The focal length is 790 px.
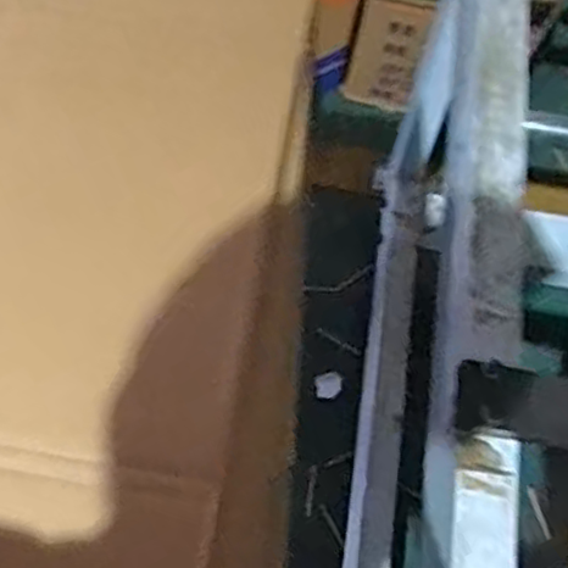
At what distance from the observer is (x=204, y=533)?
1.254 feet

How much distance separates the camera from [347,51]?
5.797 feet

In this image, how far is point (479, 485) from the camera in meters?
0.667

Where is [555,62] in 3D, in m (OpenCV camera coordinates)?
(0.636, -0.514, 1.996)

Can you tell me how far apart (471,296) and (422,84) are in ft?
2.250

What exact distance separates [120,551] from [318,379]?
114.0cm

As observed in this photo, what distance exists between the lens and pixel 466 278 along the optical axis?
792 millimetres

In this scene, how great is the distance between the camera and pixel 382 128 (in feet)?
6.269

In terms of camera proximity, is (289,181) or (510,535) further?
(510,535)

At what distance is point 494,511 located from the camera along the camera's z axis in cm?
65.7

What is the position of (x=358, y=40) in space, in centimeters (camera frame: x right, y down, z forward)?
(15.3, -50.1, 173.6)

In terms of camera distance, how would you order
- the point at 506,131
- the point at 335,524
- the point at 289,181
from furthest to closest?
the point at 335,524 > the point at 506,131 > the point at 289,181

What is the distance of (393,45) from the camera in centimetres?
175.3

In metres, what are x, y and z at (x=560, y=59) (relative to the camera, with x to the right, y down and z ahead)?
(0.645, -0.521, 1.991)

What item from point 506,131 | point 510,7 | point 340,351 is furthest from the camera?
point 340,351

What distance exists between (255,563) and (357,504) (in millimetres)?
884

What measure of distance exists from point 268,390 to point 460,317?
39.3cm

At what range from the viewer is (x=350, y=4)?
1667 millimetres

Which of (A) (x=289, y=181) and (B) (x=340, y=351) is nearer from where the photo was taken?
(A) (x=289, y=181)

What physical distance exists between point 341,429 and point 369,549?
314 mm

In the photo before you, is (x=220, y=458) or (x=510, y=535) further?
(x=510, y=535)

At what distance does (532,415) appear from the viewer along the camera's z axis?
0.690m

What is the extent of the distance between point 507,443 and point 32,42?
48.5 cm
